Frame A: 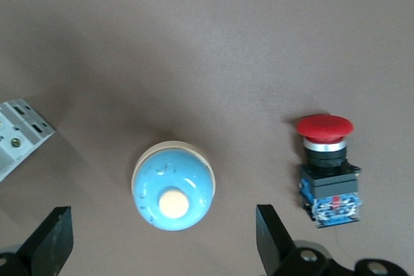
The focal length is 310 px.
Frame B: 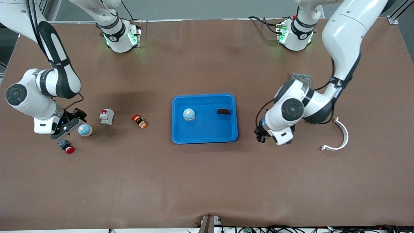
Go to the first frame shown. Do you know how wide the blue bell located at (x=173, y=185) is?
2.5 inches.
